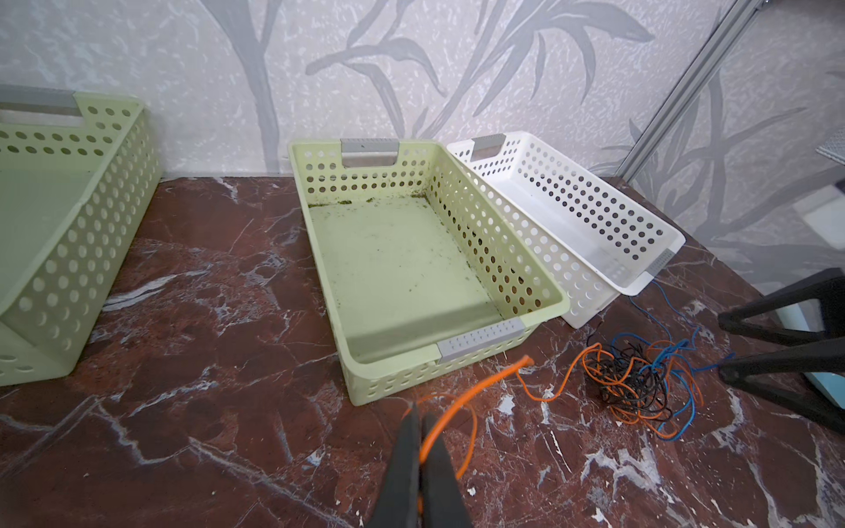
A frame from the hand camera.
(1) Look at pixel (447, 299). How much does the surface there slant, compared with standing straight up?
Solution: About 89 degrees
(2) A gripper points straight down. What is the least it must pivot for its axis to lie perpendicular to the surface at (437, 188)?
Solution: About 86 degrees
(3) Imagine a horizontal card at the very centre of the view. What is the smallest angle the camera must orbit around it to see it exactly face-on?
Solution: About 45 degrees
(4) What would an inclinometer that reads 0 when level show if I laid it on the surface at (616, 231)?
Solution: About 87 degrees
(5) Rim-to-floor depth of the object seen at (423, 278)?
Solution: About 8.1 cm
